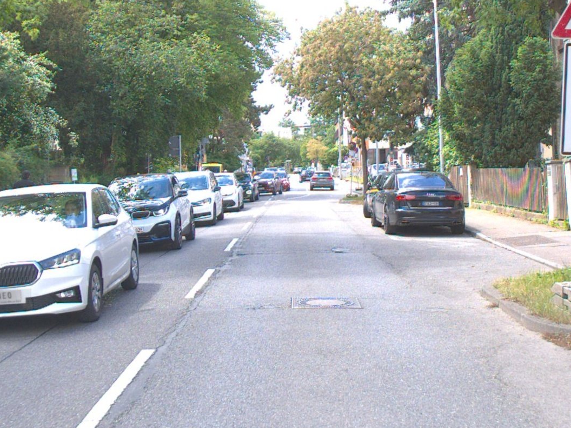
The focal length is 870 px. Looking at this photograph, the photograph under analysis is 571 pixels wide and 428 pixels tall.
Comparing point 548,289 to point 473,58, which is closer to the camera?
point 548,289

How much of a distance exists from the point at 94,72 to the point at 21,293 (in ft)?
102

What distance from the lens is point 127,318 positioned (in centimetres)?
978

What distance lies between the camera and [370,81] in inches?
1481

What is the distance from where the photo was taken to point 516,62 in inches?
1097

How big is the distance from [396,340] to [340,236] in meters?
12.7

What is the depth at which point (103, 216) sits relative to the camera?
10.1 m

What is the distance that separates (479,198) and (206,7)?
2478cm

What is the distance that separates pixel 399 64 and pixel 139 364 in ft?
103

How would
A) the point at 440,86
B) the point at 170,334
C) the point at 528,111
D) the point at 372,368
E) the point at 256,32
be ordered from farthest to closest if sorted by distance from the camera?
the point at 256,32
the point at 440,86
the point at 528,111
the point at 170,334
the point at 372,368

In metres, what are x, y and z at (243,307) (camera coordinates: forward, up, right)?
(9.95, -1.01, -0.47)

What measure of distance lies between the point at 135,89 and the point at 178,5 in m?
9.11

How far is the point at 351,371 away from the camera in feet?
22.1

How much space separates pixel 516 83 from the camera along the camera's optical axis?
28.0m

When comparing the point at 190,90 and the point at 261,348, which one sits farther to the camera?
the point at 190,90

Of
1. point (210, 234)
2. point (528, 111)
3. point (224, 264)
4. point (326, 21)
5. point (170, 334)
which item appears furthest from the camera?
point (326, 21)

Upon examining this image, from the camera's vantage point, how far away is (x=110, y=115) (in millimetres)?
40502

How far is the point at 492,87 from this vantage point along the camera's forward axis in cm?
2868

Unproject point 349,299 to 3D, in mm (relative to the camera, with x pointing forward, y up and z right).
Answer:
(10408, -967, 760)

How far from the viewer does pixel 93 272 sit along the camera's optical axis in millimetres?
9333

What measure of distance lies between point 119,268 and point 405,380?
5.09 meters

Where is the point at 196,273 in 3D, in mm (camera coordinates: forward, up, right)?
(13645, -871, -1386)

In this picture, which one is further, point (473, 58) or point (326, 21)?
point (326, 21)
